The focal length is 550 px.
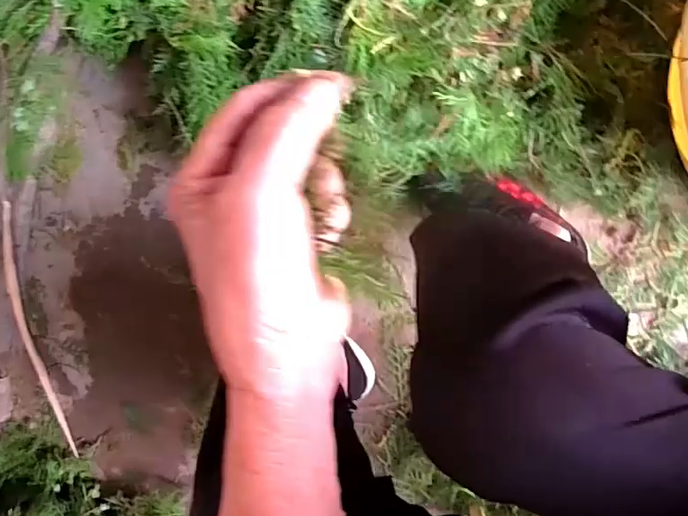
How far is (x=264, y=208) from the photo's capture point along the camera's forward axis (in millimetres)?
190

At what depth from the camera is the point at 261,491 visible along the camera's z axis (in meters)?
0.206

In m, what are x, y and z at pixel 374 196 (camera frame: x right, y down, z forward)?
(0.033, -0.069, 0.613)

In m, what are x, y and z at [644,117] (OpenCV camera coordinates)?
(0.345, -0.180, 0.570)

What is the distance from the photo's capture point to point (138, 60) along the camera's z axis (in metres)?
0.700

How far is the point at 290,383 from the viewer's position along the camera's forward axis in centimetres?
20.1

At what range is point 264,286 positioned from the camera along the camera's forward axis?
7.58 inches

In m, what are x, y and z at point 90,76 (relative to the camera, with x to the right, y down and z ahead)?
(-0.397, -0.276, 0.738)

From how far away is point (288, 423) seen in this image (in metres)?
0.203

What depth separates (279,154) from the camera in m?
0.192

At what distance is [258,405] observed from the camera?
0.199 metres

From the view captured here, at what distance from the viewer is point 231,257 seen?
0.625 ft
